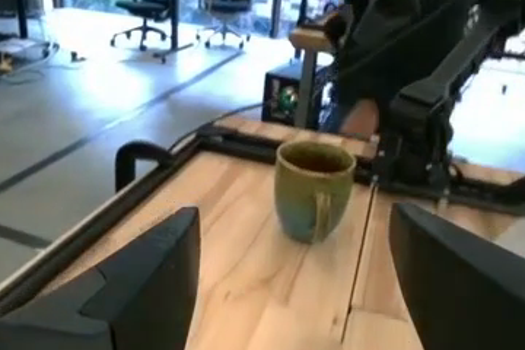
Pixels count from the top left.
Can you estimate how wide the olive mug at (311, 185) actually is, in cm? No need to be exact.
9 centimetres
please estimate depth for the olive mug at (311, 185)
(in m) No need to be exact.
0.55 metres
